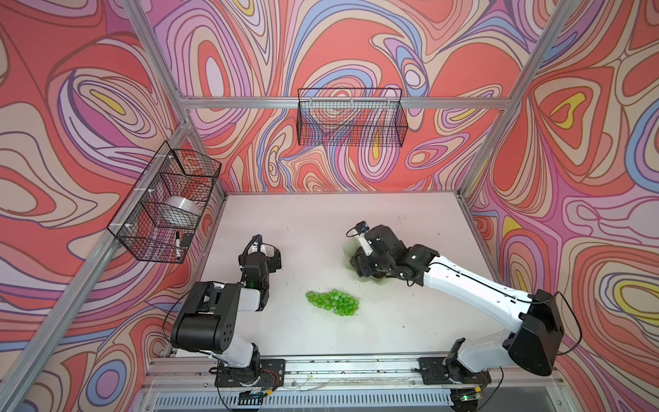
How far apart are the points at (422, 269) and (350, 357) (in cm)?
42.9
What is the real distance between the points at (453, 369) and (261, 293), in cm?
55.1
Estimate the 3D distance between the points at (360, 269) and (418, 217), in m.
0.543
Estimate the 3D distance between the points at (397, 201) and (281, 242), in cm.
58.8
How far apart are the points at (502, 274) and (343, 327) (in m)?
0.678
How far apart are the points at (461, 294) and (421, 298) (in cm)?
44.2
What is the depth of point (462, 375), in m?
0.651
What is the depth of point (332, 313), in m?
0.853
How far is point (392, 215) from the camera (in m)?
1.153
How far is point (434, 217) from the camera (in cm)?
114.8
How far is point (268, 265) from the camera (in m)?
0.861
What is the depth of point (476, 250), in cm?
104.5
